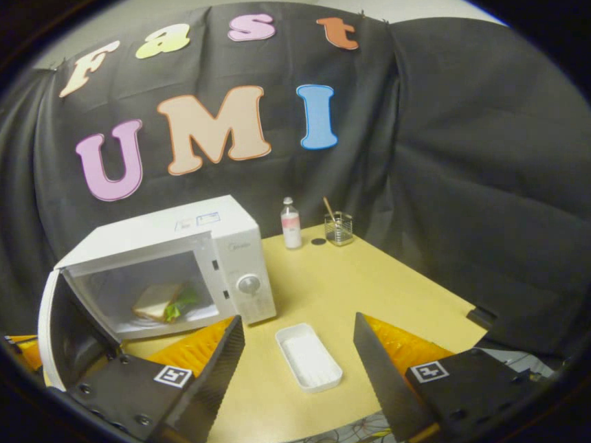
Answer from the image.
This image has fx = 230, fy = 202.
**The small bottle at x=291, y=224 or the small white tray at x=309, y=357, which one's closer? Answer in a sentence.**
Measured from the camera, the closer of the small white tray at x=309, y=357 and the small bottle at x=291, y=224 is the small white tray.

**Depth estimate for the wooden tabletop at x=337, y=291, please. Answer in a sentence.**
Relative to the camera, the wooden tabletop at x=337, y=291 sits at a depth of 51.3 cm.

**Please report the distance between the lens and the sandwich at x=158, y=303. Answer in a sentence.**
The depth of the sandwich at x=158, y=303 is 37.4 cm.

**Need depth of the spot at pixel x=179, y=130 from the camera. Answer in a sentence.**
The spot at pixel x=179, y=130 appears at a camera distance of 59.3 cm.

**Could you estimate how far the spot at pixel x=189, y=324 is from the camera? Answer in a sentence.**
Seen from the camera, the spot at pixel x=189, y=324 lies at a depth of 38.1 cm.

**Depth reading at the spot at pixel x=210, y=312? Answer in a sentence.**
The photo places the spot at pixel x=210, y=312 at a depth of 41.0 cm.

